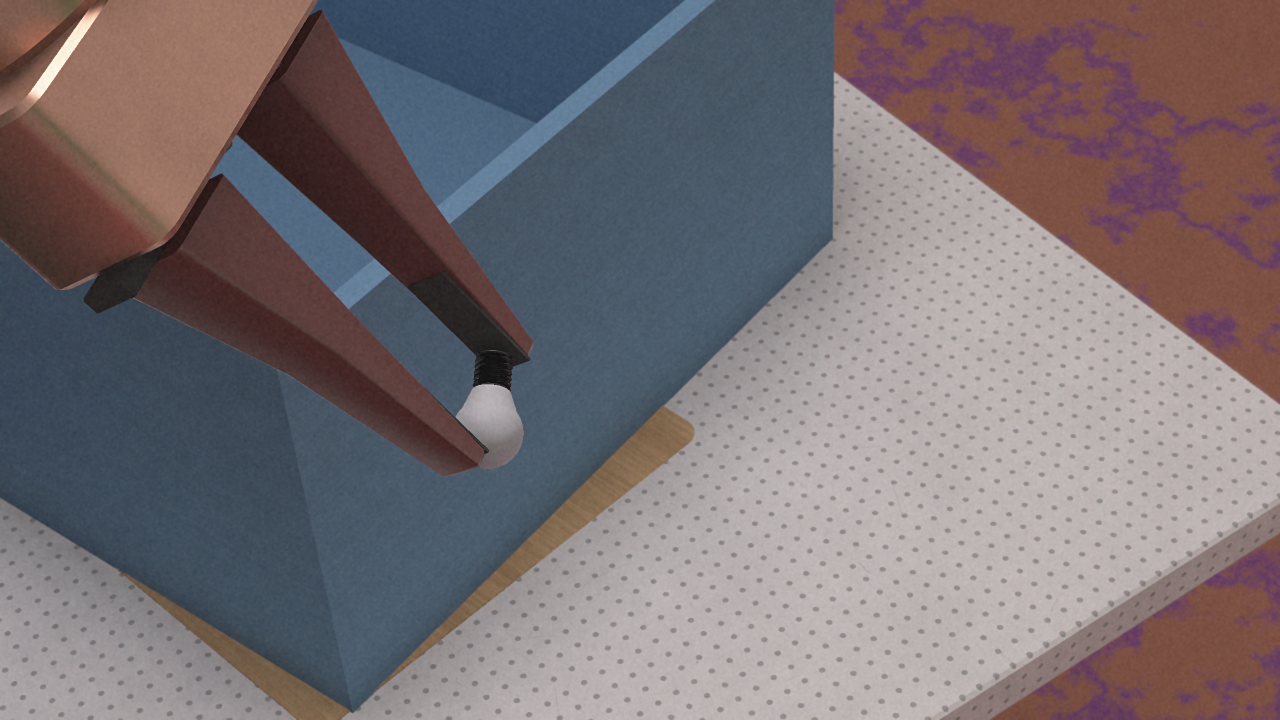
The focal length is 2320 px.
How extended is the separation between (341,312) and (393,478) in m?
0.369

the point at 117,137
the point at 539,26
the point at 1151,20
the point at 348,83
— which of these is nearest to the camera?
the point at 117,137

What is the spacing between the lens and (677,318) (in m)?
1.175

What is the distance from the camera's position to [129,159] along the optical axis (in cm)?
59.1

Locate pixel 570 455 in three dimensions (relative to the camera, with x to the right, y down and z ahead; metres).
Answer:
(-0.034, 0.047, 1.140)

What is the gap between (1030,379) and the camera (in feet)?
3.941

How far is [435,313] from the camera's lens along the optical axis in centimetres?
70.8

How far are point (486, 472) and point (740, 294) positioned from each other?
209mm

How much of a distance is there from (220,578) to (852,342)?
0.362 meters

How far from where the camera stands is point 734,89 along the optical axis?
3.707 ft

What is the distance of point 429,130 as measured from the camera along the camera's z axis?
4.509ft

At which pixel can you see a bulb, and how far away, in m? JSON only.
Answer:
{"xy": [493, 409], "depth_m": 0.694}

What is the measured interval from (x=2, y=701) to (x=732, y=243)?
0.423 metres

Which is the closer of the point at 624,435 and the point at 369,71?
the point at 624,435

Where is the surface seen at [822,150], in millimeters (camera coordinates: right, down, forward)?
(97, -112, 1236)

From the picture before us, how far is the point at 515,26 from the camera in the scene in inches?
52.44

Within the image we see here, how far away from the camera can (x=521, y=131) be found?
1369mm

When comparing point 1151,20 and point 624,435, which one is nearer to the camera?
point 624,435
